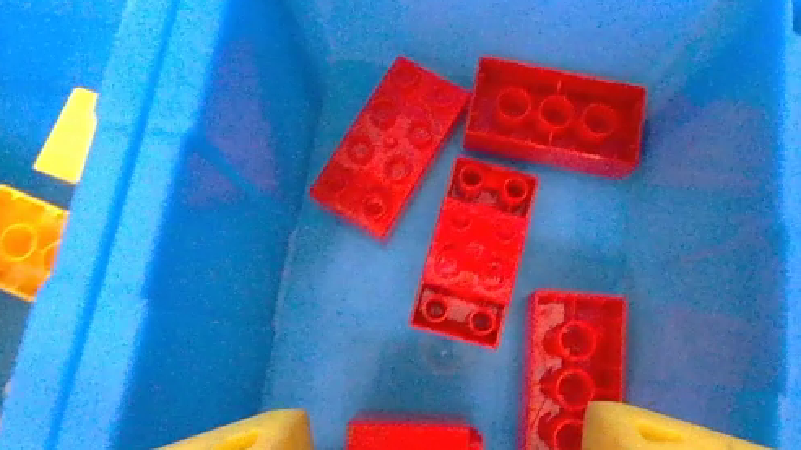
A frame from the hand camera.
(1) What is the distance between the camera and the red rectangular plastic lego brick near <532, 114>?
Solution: Close to 23.8 centimeters.
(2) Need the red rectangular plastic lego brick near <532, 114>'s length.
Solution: It comes to about 6.4 centimeters.
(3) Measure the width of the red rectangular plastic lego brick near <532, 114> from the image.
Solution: Approximately 3.4 centimeters.
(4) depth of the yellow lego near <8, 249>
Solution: Roughly 22.1 centimeters from the viewpoint.
